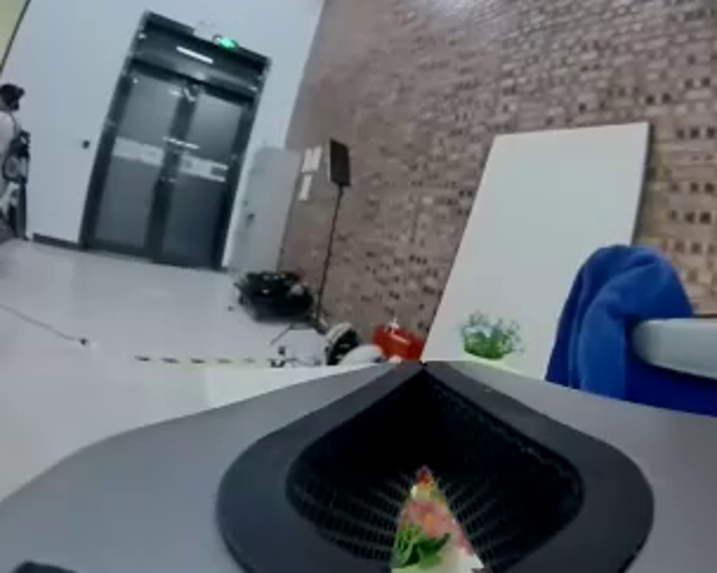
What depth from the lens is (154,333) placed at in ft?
8.678

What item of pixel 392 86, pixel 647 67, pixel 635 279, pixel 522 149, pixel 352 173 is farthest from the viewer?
pixel 352 173

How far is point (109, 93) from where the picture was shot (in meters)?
3.751

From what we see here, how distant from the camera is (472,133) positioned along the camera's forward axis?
2051 mm

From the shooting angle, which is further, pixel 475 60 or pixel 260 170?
pixel 260 170

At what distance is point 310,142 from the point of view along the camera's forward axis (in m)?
4.254

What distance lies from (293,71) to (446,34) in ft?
10.975

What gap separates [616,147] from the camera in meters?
1.235

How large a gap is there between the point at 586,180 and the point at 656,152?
1.147 ft

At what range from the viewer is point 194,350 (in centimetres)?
258.7

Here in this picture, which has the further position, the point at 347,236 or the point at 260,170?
the point at 260,170

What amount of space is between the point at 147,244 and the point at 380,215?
11.631ft

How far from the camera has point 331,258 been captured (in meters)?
3.487

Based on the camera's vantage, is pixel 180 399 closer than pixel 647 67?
No

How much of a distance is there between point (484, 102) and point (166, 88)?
169.99 inches

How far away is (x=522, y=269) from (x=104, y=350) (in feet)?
8.189

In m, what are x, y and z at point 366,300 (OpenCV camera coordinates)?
(0.065, 0.117, 2.955)

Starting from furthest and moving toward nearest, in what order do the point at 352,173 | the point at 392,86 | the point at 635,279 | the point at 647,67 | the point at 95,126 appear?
the point at 95,126 > the point at 352,173 > the point at 392,86 > the point at 647,67 > the point at 635,279

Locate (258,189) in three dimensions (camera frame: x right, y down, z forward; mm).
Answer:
(-1296, -1176, 4418)

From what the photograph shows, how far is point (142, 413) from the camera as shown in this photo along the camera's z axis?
1716 mm

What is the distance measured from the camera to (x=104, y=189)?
4.167 meters

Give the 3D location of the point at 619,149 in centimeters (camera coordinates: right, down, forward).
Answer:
(113.7, -55.1, 122.3)

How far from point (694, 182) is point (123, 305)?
3978 millimetres
